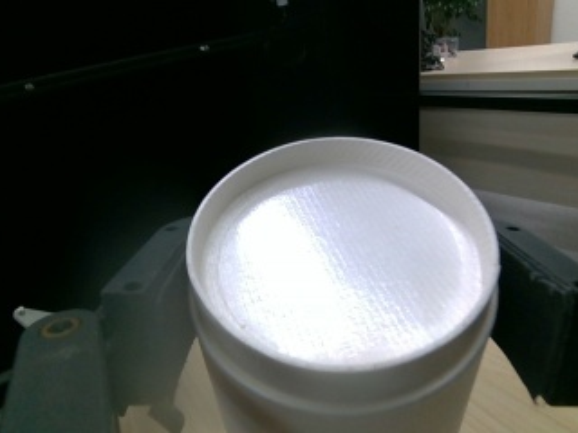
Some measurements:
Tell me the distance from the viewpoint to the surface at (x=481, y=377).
42.9 centimeters.
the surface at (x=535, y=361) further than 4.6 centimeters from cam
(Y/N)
Y.
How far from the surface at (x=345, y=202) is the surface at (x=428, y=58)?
199.4 centimeters.
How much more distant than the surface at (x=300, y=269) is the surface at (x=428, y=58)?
174.4 centimeters.
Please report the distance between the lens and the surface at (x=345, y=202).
8.9 centimeters.
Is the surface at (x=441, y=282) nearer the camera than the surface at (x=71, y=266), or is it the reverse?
The surface at (x=441, y=282).
